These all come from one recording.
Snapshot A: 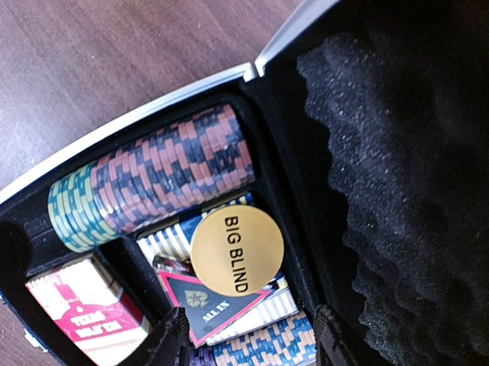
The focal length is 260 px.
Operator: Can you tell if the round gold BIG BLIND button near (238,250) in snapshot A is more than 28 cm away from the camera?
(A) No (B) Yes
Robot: (A)
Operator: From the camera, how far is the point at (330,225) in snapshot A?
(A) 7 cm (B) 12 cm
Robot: (B)
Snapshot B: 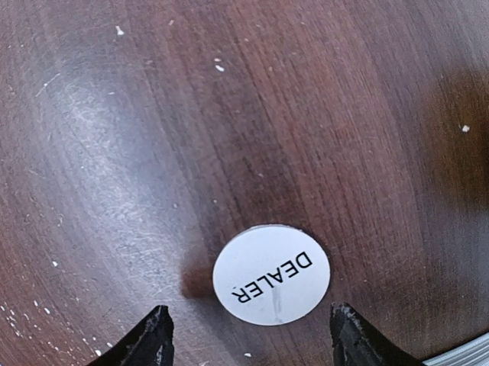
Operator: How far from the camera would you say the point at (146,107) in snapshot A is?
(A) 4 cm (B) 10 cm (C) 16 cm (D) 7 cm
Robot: (B)
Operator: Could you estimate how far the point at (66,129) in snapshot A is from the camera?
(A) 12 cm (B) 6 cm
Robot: (A)
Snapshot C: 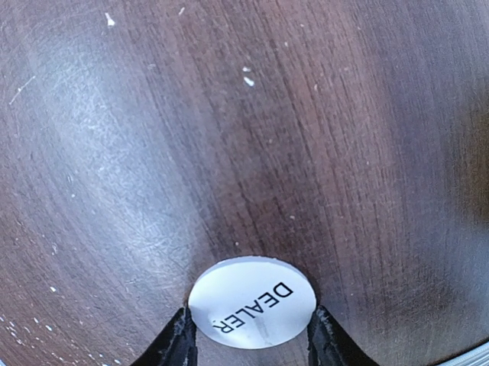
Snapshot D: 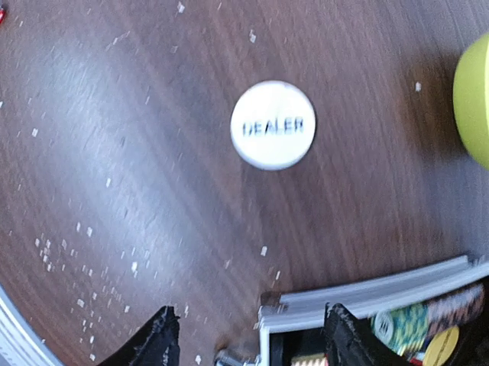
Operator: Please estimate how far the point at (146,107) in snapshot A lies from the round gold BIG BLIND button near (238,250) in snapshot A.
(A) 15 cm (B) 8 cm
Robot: (B)
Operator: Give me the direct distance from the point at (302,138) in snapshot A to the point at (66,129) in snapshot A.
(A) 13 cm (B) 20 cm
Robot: (A)
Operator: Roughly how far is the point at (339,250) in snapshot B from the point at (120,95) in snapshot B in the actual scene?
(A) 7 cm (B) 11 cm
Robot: (B)
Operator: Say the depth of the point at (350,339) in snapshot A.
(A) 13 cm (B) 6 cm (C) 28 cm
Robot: (B)
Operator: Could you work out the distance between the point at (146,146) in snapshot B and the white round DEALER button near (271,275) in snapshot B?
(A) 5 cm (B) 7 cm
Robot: (B)
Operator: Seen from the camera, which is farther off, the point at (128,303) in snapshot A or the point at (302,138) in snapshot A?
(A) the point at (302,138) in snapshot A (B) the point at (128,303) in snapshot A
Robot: (B)
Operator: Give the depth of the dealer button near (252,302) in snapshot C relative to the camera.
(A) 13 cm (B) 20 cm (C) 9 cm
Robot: (C)
